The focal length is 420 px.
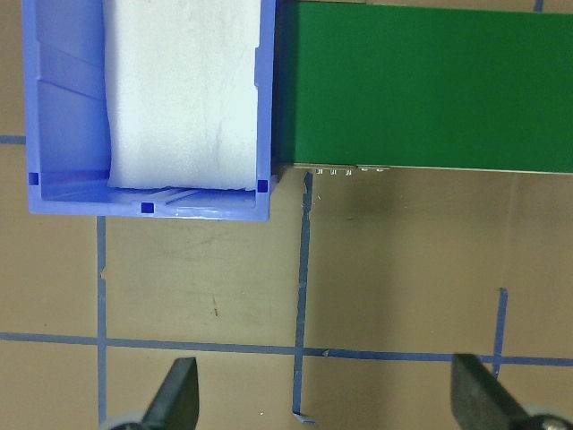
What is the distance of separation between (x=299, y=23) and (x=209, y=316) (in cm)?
33.7

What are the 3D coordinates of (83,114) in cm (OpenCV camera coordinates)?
(-19.9, -9.9, 40.2)

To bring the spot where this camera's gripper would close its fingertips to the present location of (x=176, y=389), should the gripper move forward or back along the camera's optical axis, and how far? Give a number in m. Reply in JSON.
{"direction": "back", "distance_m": 0.037}

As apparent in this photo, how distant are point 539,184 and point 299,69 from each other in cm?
30.8

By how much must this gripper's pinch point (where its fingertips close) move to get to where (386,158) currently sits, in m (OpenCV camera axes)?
(0.081, -0.114, 0.238)

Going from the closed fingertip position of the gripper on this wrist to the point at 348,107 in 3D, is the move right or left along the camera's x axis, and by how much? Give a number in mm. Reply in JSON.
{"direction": "right", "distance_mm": 44}

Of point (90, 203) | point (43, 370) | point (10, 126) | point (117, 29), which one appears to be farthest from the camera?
point (43, 370)

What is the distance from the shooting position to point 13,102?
0.471 meters

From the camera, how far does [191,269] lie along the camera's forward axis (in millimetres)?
491

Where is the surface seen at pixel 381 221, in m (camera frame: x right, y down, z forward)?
(0.108, 0.006, 0.482)

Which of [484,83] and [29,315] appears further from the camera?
[29,315]

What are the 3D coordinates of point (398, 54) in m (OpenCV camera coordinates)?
(0.103, -0.152, 0.388)

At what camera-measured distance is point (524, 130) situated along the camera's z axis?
394mm

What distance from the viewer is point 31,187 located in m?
0.341

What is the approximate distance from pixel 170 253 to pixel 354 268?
8.58 inches

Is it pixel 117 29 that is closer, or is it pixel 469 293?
pixel 117 29

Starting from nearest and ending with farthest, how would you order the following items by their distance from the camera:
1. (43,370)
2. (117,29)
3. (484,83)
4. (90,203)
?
(90,203) < (484,83) < (117,29) < (43,370)

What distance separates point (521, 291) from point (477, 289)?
0.052m

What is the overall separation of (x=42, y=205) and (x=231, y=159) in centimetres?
18.1

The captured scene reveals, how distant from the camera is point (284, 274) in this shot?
1.612ft

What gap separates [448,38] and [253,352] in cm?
39.9

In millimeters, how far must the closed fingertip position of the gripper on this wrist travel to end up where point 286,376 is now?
373

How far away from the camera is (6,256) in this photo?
49.2cm

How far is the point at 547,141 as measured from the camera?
39.5 cm

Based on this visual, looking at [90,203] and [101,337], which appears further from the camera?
[101,337]

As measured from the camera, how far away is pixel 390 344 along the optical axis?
50.0 cm

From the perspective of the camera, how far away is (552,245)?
0.484 metres
